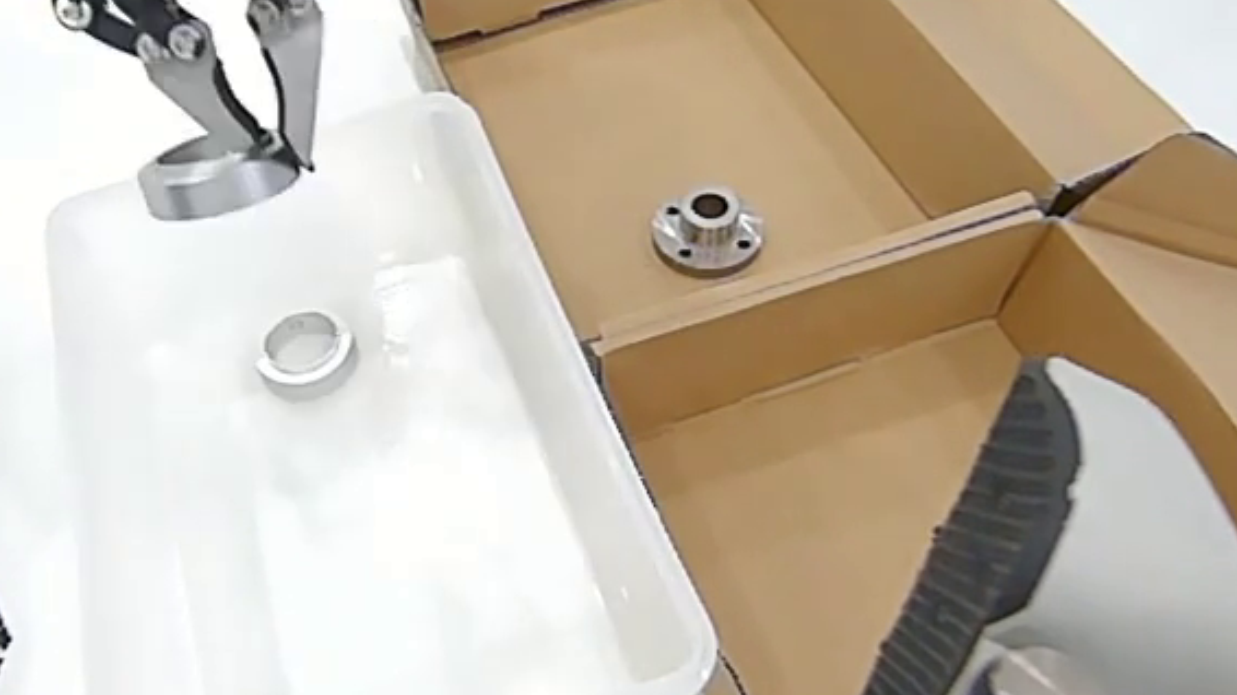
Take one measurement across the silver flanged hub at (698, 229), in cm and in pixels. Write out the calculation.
True span ≈ 5.5 cm
Edge pixels: (652, 229), (761, 229)
Apparent span = 761 − 652 = 109 px
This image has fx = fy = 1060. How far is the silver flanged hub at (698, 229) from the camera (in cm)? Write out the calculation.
Distance = focal length × true span / apparent span = 1060 × 5.5 / 109 = 53.5 cm
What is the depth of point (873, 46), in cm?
56.5
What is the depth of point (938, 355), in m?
0.492
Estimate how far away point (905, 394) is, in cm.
48.2
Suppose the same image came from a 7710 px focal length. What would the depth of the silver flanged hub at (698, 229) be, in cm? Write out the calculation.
Distance = focal length × true span / apparent span = 7710 × 5.5 / 109 = 389.0 cm
